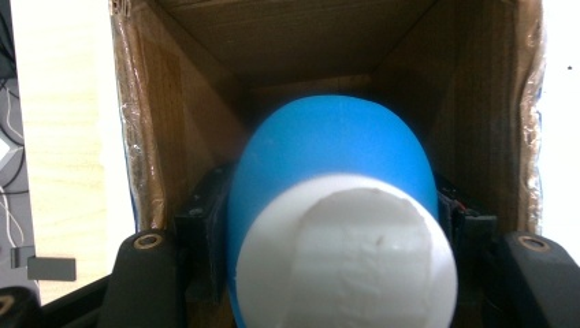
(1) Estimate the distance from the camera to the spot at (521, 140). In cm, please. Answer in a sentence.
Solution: It's 6.8 cm away.
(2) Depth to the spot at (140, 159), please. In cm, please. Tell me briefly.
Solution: Estimated at 7.4 cm.
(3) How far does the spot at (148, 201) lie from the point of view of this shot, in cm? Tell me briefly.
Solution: 6.5 cm from the camera.
